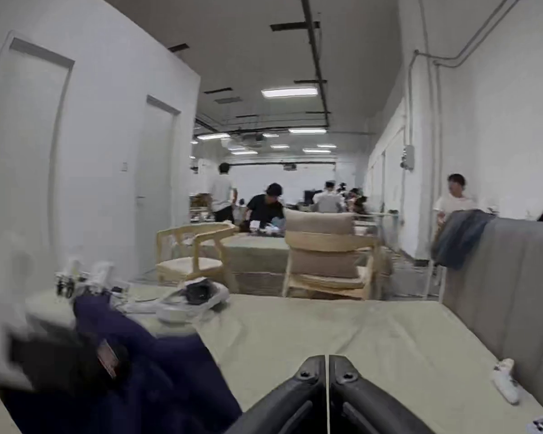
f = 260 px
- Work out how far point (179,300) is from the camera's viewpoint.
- Approximately 0.860 m.
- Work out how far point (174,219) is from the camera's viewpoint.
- Approximately 3.758 m.
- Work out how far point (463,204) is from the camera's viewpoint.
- Approximately 2.440 m.
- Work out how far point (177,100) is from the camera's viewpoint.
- Approximately 3.565 m.
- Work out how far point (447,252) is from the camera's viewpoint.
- Approximately 0.712 m.
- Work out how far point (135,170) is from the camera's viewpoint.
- Approximately 2.923 m.
